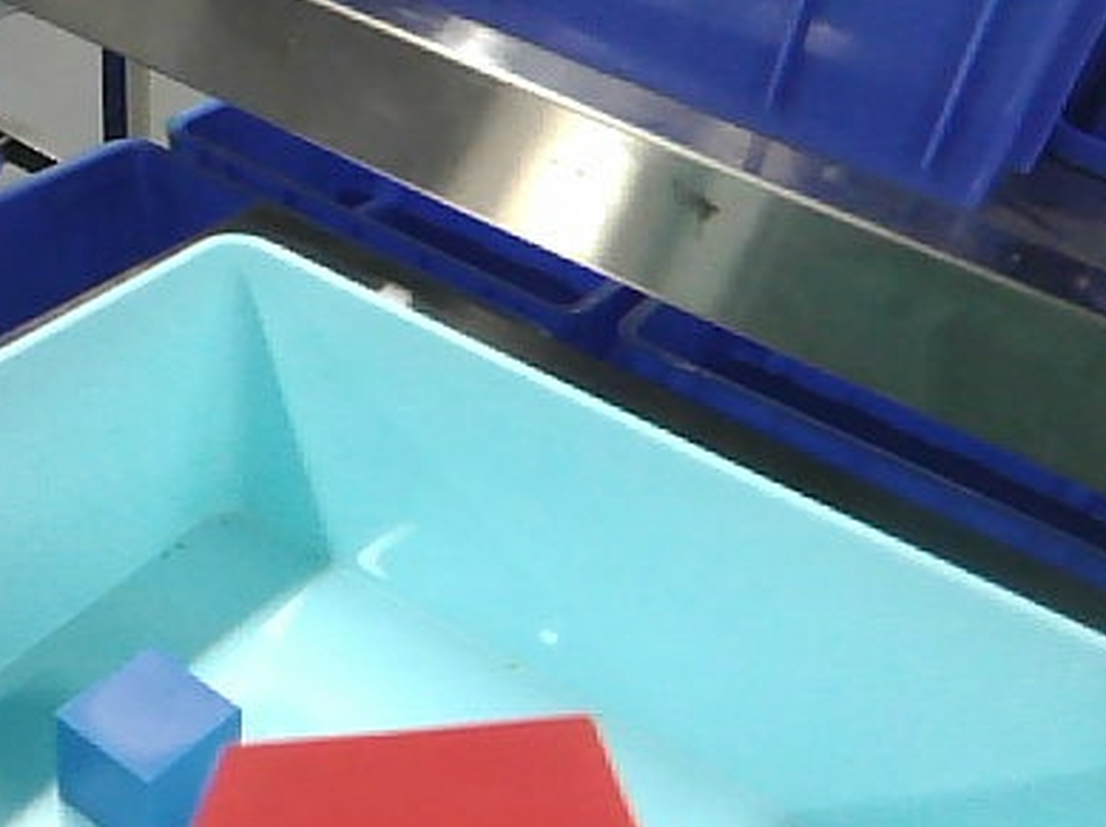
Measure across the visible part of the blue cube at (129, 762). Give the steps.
Actual span ~ 4.7 cm
Edges: (88, 818), (195, 674)
Span in pixels = sqrt((195 - 88)**2 + (818 - 674)**2) = 179 px
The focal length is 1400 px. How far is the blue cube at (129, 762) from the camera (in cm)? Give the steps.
Distance = focal length * actual span / span in pixels = 1400 * 4.7 / 179 = 36.8 cm
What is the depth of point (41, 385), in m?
0.38
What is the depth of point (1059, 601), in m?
0.50
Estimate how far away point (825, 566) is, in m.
0.36
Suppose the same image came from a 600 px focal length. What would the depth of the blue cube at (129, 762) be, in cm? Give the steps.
Distance = focal length * actual span / span in pixels = 600 * 4.7 / 179 = 15.8 cm
